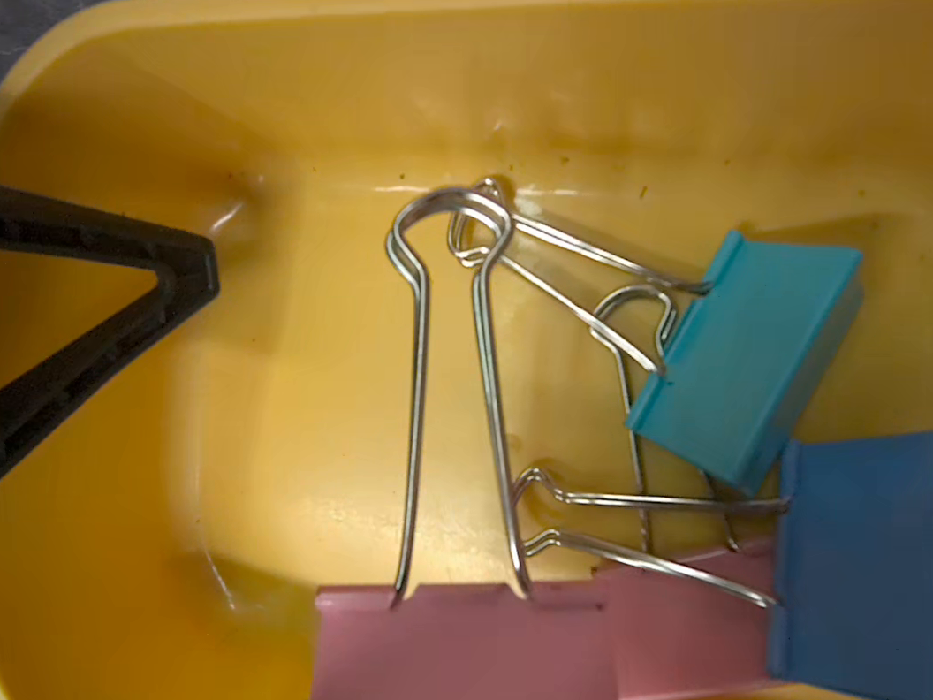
How much jaw opening does the blue clip at (748, 354) require?
3.4 cm.

Need depth of the blue clip at (748, 354) from the camera.
13.8 cm.

